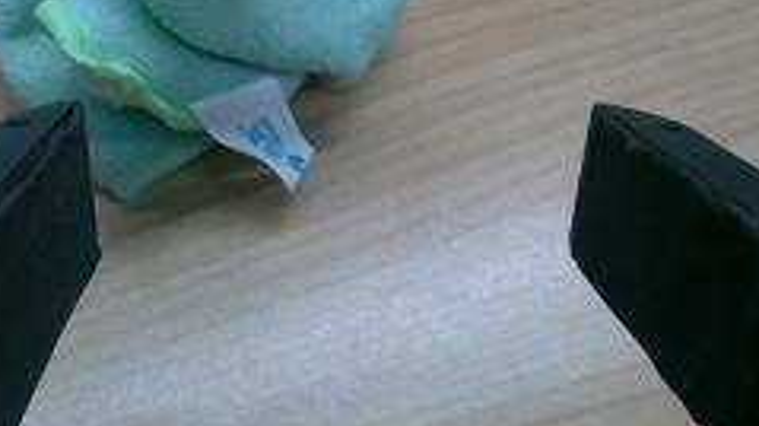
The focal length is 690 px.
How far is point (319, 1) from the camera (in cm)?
17.3
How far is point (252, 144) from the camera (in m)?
0.163
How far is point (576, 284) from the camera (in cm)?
17.0
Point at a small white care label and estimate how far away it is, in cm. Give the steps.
Pixel: (249, 119)
Opposite edges: (241, 150), (282, 92)
Apparent span = sqrt((282 - 241)^2 + (150 - 92)^2) = 71 px
True span: about 1.7 cm
Distance from the camera = focal length * true span / apparent span = 690 * 1.7 / 71 = 16.5 cm
